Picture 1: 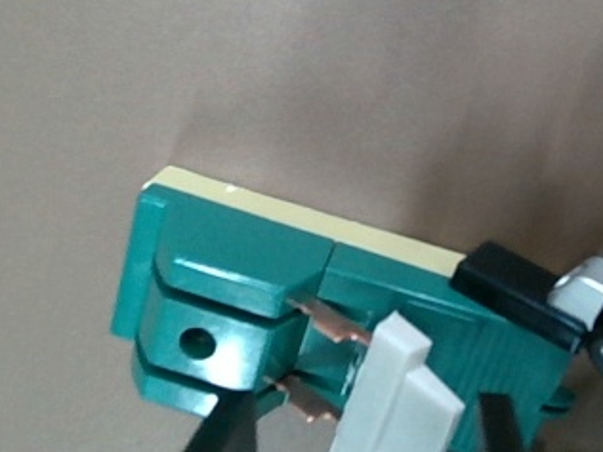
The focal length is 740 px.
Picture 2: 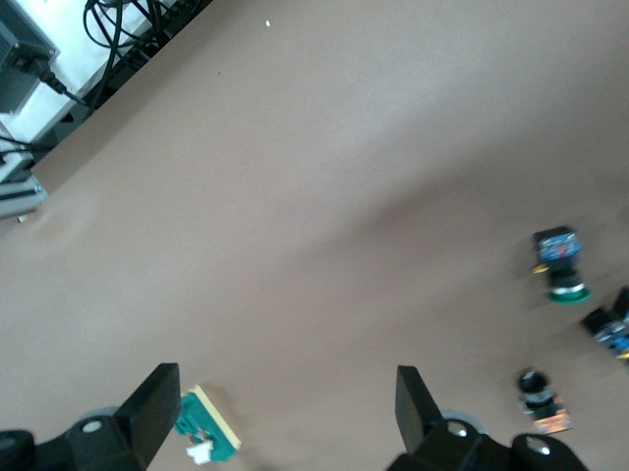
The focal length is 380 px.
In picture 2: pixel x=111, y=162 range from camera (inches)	20.1
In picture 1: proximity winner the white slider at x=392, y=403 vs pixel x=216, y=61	white slider at x=392, y=403
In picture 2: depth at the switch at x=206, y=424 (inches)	22.4
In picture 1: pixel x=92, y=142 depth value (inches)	8.7
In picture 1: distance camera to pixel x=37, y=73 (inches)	8.5
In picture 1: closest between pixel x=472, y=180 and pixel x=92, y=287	pixel x=472, y=180
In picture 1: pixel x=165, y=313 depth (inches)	7.1
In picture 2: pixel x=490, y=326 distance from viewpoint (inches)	18.1
